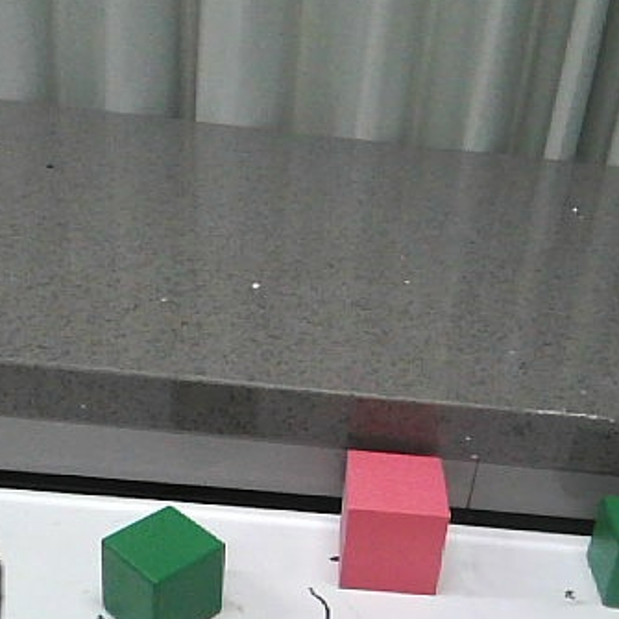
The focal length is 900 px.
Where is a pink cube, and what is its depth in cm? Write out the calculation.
Position in the image: (398, 496)
Edges: (389, 589), (400, 455)
Apparent size = √((400 − 389)² + (589 − 455)²) = 134 px
Real size ≈ 8.1 cm
Depth = focal length × real size / apparent size = 900 × 8.1 / 134 = 54.4 cm
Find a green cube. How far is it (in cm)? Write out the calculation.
Position in the image: (163, 560)
Edges: (107, 610), (218, 540)
Apparent size = √((218 − 107)² + (610 − 540)²) = 131 px
Real size ≈ 7.3 cm
Depth = focal length × real size / apparent size = 900 × 7.3 / 131 = 50.2 cm
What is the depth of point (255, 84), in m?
1.097
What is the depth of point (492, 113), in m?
1.109
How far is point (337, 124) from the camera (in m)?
1.134
